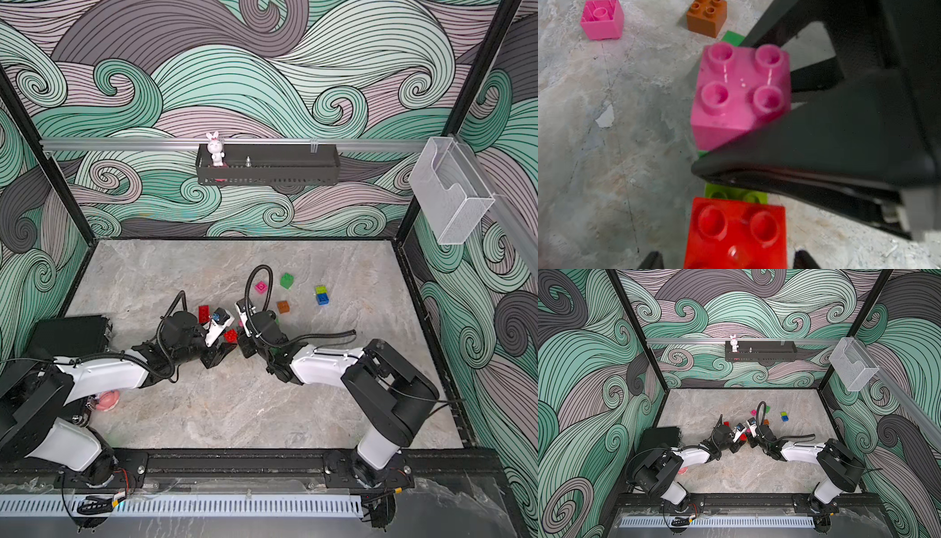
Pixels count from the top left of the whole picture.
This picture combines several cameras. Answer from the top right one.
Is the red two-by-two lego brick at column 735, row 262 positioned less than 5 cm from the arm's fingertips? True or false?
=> true
